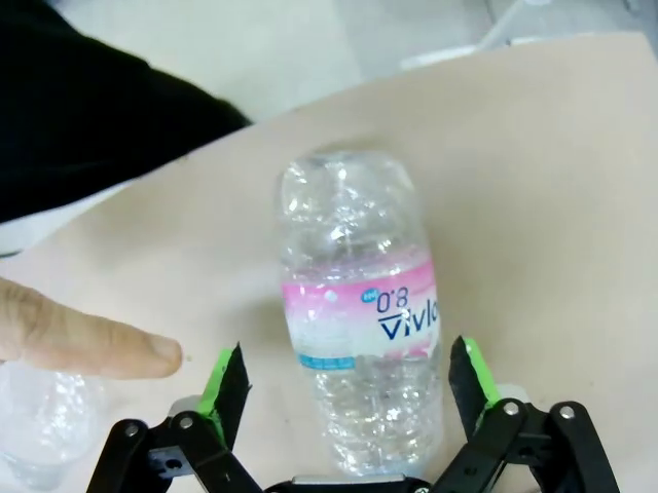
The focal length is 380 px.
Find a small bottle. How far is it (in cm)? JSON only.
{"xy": [361, 328], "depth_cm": 11.9}
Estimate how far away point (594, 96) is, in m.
0.132
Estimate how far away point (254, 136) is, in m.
0.154
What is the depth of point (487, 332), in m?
0.161
